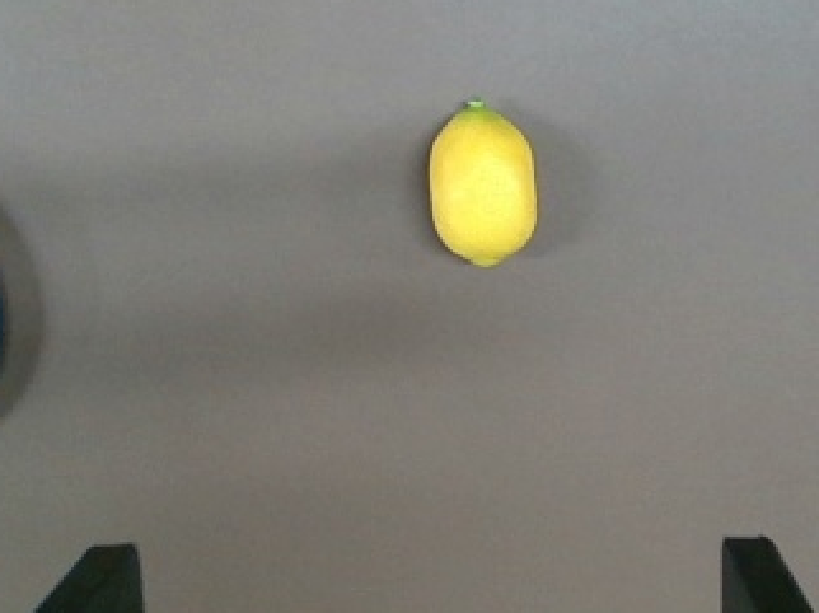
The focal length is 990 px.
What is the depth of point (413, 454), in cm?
62.1
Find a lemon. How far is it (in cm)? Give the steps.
Position in the image: (484, 189)
Endpoints: (483, 105), (483, 265)
Apparent size = 265 - 105 = 160 px
Real size ~ 8.9 cm
Depth = focal length * real size / apparent size = 990 * 8.9 / 160 = 55.1 cm
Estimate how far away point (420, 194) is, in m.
0.592
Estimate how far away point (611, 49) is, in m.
0.575
